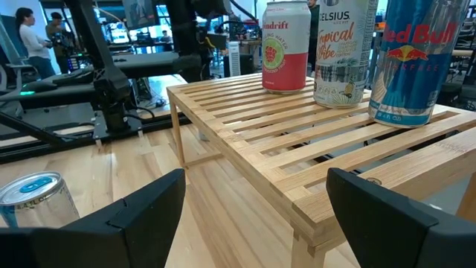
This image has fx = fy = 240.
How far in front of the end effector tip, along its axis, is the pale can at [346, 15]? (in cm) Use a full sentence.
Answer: Looking down the gripper's axis, the fingertips are behind the pale can at [346, 15] by 16.8cm.
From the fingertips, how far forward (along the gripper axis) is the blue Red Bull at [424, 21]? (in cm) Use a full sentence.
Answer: In the pointing direction, the distance still to close between the jaws and the blue Red Bull at [424, 21] is 10.7cm.
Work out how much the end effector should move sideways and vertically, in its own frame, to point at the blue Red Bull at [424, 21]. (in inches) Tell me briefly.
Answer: Shift 5.3in to the right and 2.9in up.
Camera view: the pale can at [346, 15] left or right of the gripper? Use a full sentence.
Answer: To line up with the pale can at [346, 15], the gripper must shift right.
